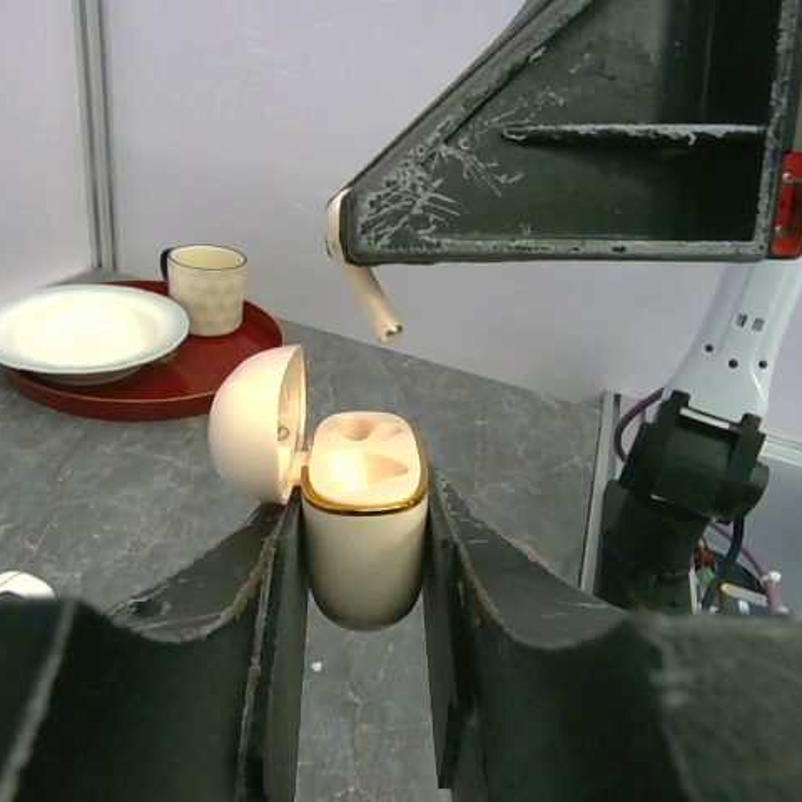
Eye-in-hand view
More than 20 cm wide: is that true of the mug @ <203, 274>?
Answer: nope
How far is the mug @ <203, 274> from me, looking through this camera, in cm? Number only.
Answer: 72.2
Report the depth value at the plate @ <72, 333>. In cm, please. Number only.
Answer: 69.6
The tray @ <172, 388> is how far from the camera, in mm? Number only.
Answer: 656
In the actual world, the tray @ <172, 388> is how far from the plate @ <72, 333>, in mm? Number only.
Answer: 141
